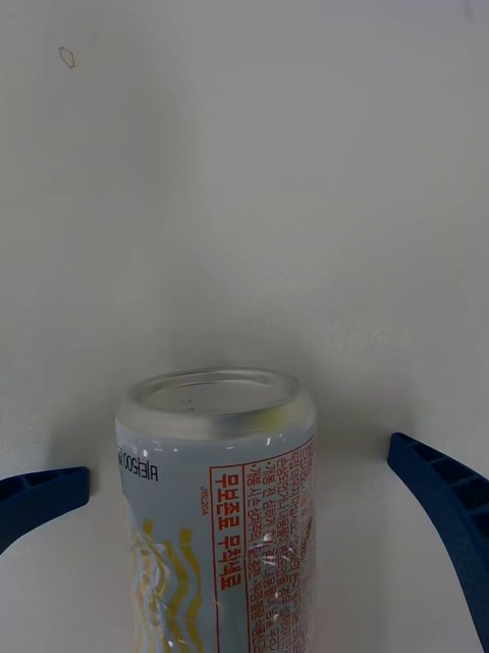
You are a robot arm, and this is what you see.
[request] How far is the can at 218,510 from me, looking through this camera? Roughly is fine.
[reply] 8 cm
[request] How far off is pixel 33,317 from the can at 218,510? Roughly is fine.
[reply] 9 cm
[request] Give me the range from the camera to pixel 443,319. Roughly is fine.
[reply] 13 cm
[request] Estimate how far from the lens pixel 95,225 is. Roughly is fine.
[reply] 12 cm
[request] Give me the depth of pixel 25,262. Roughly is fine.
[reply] 12 cm
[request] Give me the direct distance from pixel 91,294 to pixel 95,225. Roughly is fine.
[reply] 2 cm
